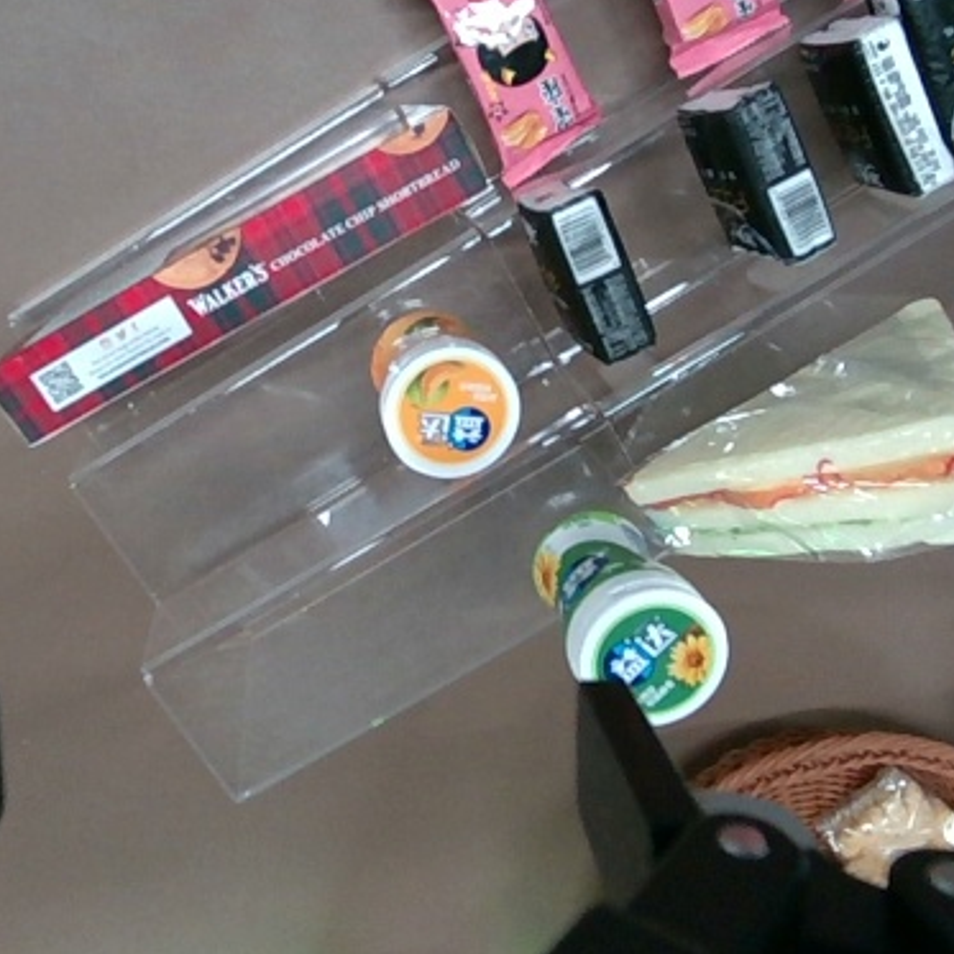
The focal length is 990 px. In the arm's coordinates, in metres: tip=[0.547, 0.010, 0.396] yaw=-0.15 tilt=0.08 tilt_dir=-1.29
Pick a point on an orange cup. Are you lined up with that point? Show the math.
Orange cup: at (446, 405)
Spot straight below the gripper: (319, 311)
Error right in the image ≈ 0.051 m
Error up in the image ≈ -0.016 m
Image right, in the arm's axes = (cos(yaw), sin(yaw)) = (cos(-0.15), sin(-0.15)) = (0.989, -0.149)
Image up, in the arm's axes = (-sin(yaw), cos(yaw)) = (0.149, 0.989)
Move = error right × image right + error up × image up = 0.051 × (0.989, -0.149) + (-0.016) × (0.149, 0.989) = (0.048, -0.023) m
New position = tip + move = (0.547, 0.010) + (0.048, -0.023) = (0.595, -0.013) m
Length of the move = √(0.048² + (-0.023)²) = 0.053 m
Lined up (within 0.02 m)? 0.053 ≥ 0.02, so no
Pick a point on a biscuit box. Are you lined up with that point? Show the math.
Biscuit box: at (231, 285)
Spot straight below the gripper: (319, 311)
Error right in the image ≈ -0.037 m
Error up in the image ≈ 0.026 m
Image right, in the arm's axes = (cos(yaw), sin(yaw)) = (cos(-0.15), sin(-0.15)) = (0.989, -0.149)
Image up, in the arm's axes = (-sin(yaw), cos(yaw)) = (0.149, 0.989)
Move = error right × image right + error up × image up = -0.037 × (0.989, -0.149) + 0.026 × (0.149, 0.989) = (-0.033, 0.031) m
New position = tip + move = (0.547, 0.010) + (-0.033, 0.031) = (0.514, 0.041) m
Length of the move = √((-0.033)² + 0.031²) = 0.045 m
Lined up (within 0.02 m)? 0.045 ≥ 0.02, so no
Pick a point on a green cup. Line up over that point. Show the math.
Green cup: at (648, 643)
Spot straight below the gripper: (319, 311)
Error right in the image ≈ 0.116 m
Error up in the image ≈ -0.090 m
Image right, in the arm's axes = (cos(yaw), sin(yaw)) = (cos(-0.15), sin(-0.15)) = (0.989, -0.149)
Image up, in the arm's axes = (-sin(yaw), cos(yaw)) = (0.149, 0.989)
Move = error right × image right + error up × image up = 0.116 × (0.989, -0.149) + (-0.090) × (0.149, 0.989) = (0.101, -0.106) m
New position = tip + move = (0.547, 0.010) + (0.101, -0.106) = (0.648, -0.096) m
Length of the move = √(0.101² + (-0.106)²) = 0.146 m
Lined up to begin with (within 0.02 m)? 0.146 ≥ 0.02, so no
